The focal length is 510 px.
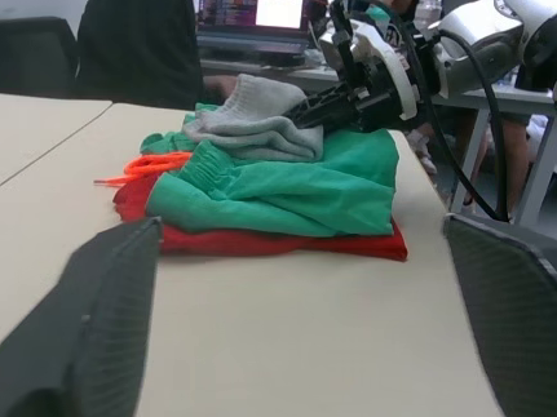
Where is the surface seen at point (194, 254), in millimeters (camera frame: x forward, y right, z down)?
(344, -58, 32)

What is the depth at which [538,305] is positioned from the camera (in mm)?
73

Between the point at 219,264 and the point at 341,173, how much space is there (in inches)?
4.58

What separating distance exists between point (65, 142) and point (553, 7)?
17.91 inches

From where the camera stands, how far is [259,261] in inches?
13.74

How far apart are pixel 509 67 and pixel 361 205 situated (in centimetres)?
16.4

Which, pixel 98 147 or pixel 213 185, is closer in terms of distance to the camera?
pixel 213 185

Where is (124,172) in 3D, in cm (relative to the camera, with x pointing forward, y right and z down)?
(42.1, -13.0, -3.0)

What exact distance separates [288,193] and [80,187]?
183mm

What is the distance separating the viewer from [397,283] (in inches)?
13.80

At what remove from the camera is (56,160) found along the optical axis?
47.0cm

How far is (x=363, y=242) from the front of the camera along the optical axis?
0.377 m

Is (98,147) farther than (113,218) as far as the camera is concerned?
Yes

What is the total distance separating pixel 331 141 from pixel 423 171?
18.4 centimetres

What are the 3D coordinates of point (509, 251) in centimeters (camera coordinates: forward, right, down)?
(8.0, 3.5, 0.7)

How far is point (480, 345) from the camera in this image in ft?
0.303

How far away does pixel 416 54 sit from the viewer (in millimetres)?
390

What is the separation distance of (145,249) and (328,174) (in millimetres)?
295

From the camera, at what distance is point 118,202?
0.386m

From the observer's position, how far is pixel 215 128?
1.388 ft
